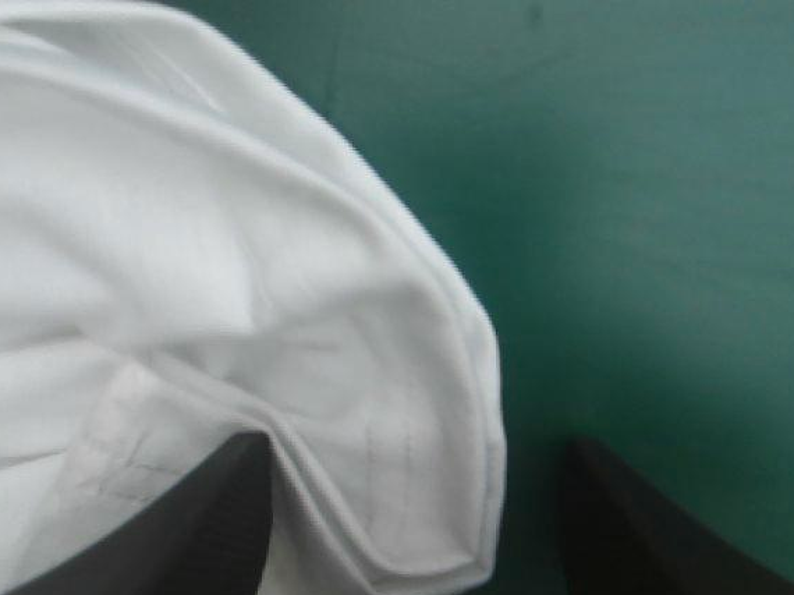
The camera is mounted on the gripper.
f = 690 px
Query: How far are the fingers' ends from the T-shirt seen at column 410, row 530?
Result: ~0.8 centimeters
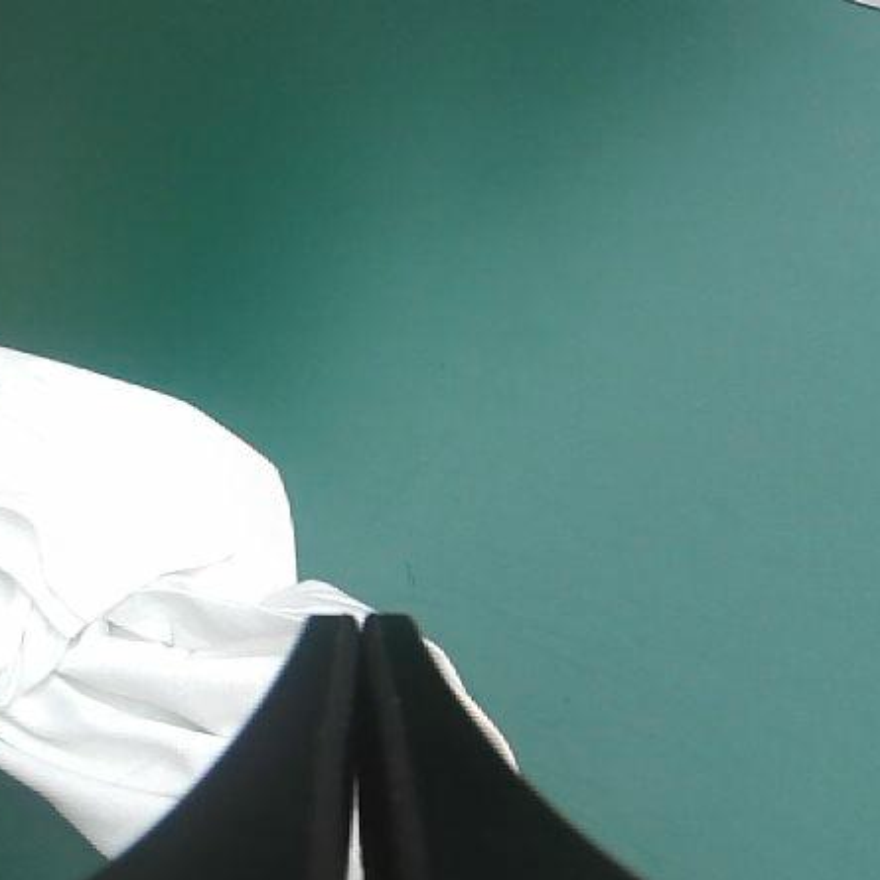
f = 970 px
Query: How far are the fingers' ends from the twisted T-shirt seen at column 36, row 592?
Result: ~29.5 centimeters
